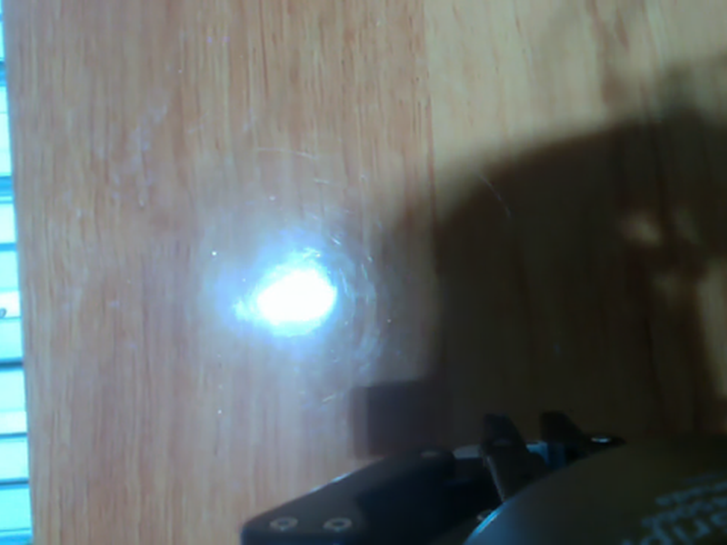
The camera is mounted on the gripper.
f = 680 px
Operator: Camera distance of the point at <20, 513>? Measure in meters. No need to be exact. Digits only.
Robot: 0.28
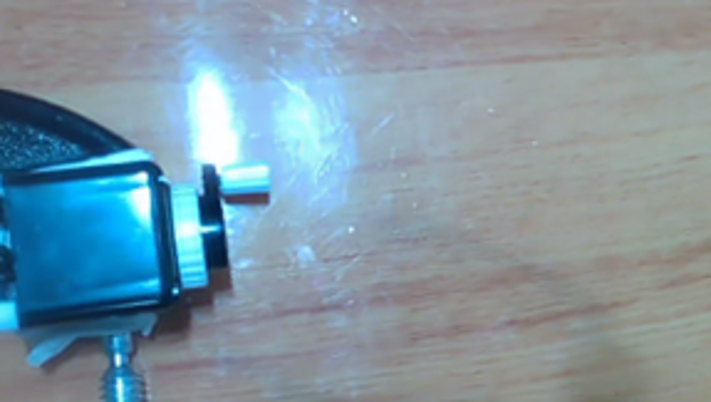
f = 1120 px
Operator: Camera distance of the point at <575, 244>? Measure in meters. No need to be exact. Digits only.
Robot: 0.41
